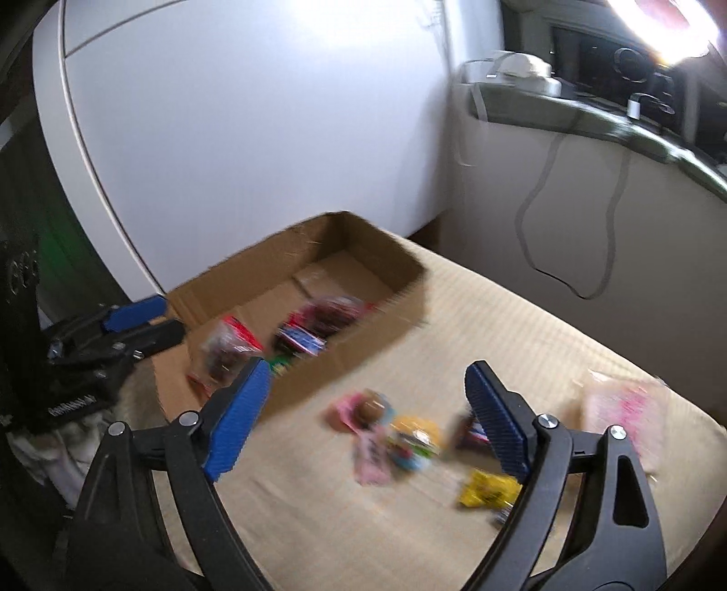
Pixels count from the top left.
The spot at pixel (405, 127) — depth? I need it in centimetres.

44.8 cm

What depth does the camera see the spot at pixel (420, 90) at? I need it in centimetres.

42.3 cm

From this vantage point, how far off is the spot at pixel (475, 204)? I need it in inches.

22.9 in

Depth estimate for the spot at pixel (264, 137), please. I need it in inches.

11.8 in

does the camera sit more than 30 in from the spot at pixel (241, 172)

No

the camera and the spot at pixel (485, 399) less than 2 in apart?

No

